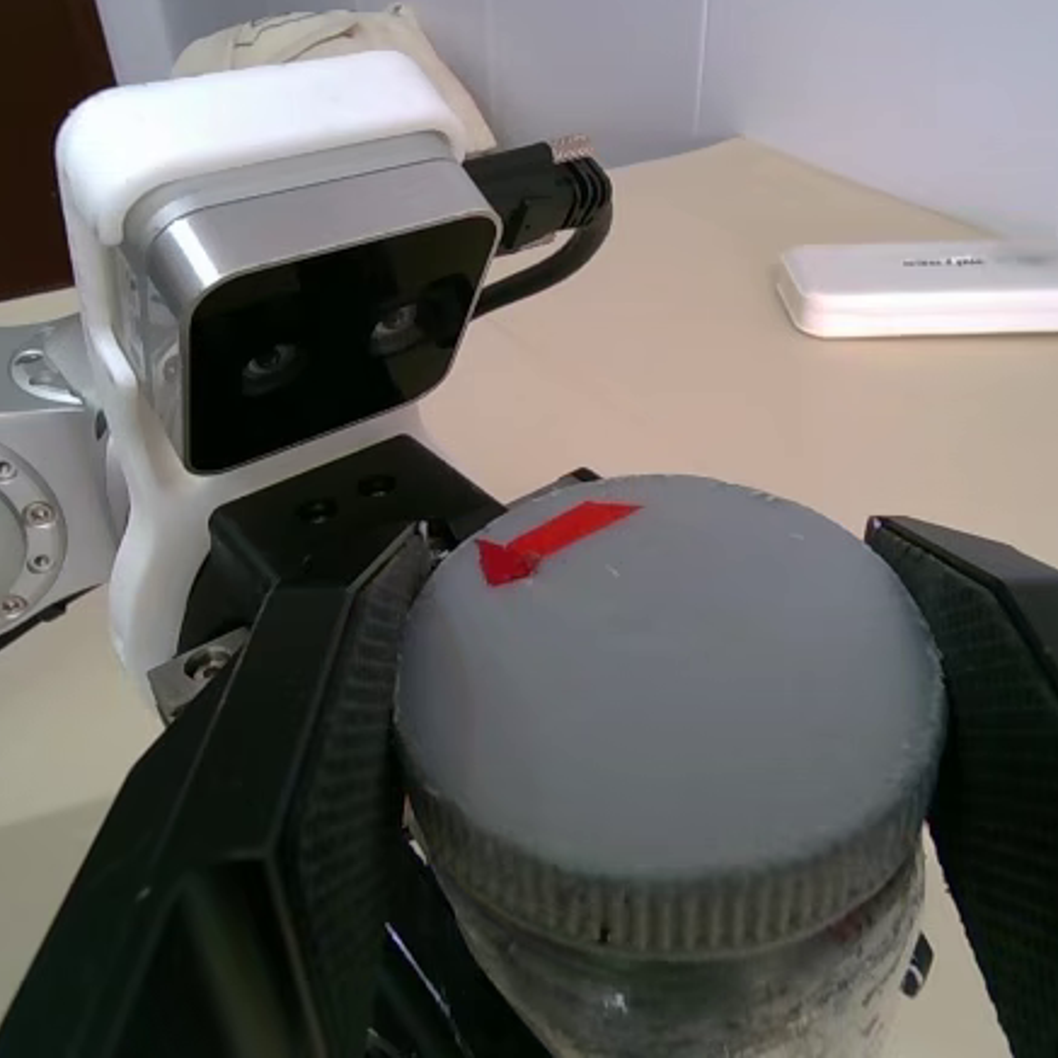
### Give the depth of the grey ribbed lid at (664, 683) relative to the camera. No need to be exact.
The grey ribbed lid at (664, 683) sits about 8 cm away.

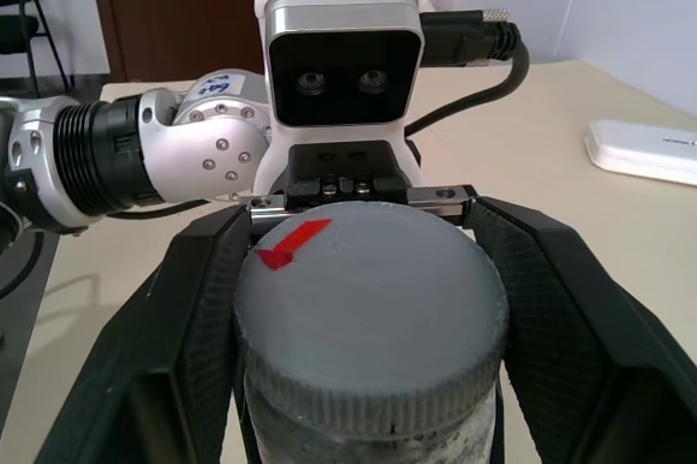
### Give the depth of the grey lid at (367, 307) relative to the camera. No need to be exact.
The grey lid at (367, 307) sits about 8 cm away.

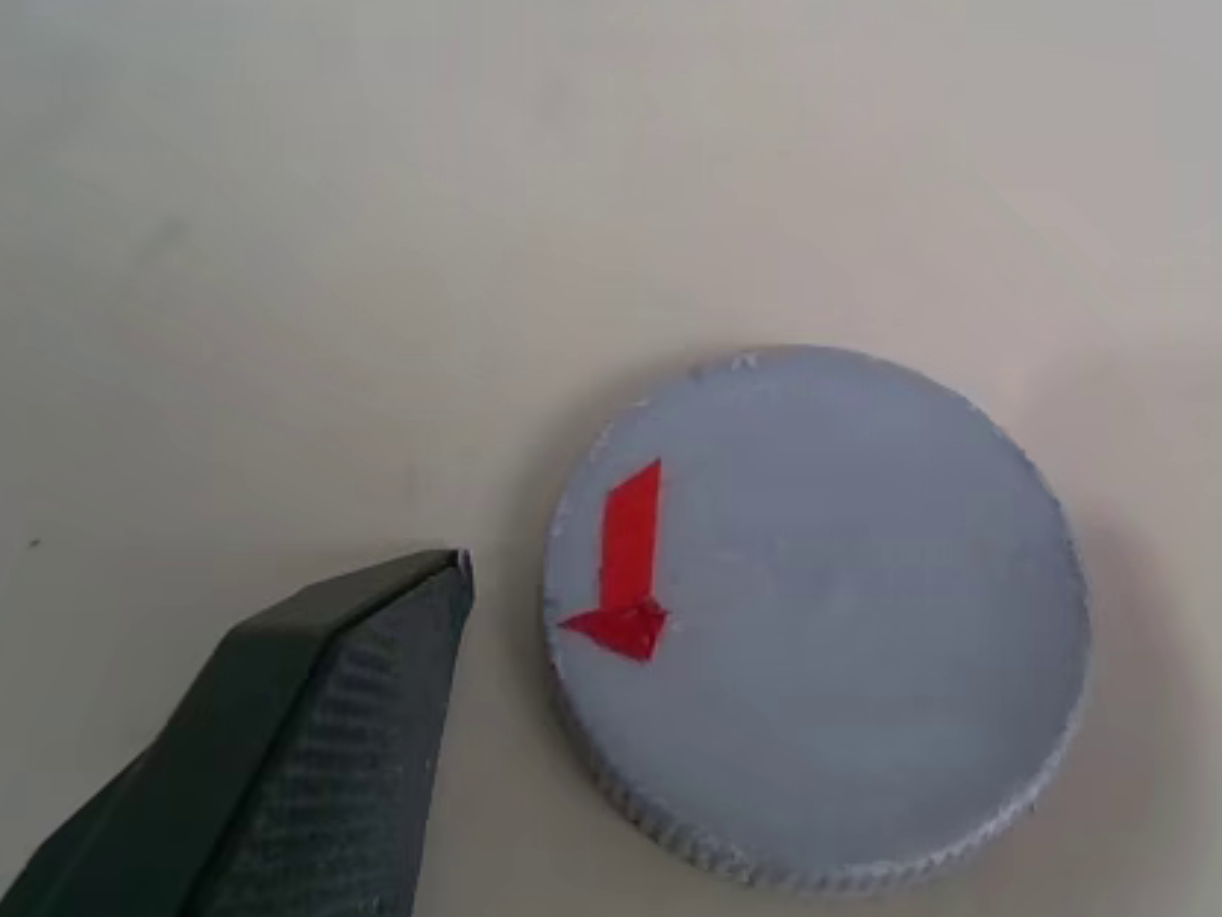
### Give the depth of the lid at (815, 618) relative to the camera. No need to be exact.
The lid at (815, 618) sits about 9 cm away.

